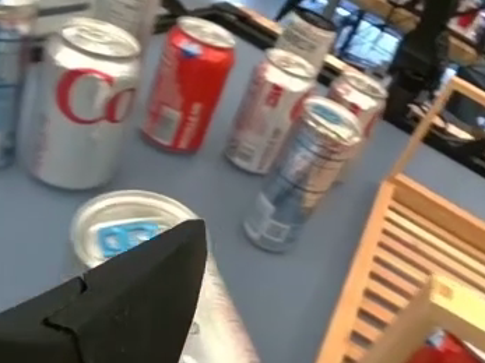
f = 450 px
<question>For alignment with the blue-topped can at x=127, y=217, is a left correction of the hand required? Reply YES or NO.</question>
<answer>YES</answer>
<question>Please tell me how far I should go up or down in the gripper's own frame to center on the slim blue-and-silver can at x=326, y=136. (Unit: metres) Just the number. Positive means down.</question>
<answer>0.043</answer>
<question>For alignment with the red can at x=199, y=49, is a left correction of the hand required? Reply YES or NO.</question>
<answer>YES</answer>
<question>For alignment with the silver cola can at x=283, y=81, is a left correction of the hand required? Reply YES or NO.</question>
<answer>YES</answer>
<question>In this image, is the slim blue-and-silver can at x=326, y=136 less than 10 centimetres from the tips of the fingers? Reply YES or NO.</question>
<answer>NO</answer>
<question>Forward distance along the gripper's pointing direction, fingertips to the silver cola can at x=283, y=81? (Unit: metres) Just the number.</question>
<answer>0.333</answer>
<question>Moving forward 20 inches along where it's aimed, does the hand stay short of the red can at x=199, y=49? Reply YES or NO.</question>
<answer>NO</answer>
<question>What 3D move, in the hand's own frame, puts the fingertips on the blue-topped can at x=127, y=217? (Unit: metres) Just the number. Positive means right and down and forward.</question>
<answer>(-0.086, 0.030, 0.070)</answer>
